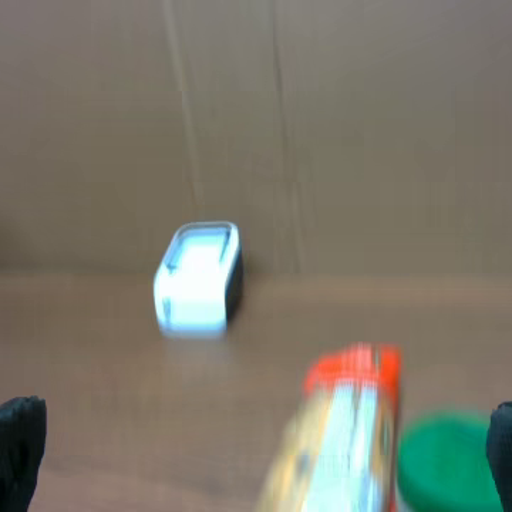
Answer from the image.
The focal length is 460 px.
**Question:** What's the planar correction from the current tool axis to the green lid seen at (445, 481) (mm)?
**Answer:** right by 84 millimeters, down by 119 millimeters

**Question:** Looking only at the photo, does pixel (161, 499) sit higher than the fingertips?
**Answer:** no

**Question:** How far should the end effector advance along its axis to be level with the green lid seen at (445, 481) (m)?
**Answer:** 0.084 meters

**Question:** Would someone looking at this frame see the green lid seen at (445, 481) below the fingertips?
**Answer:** yes

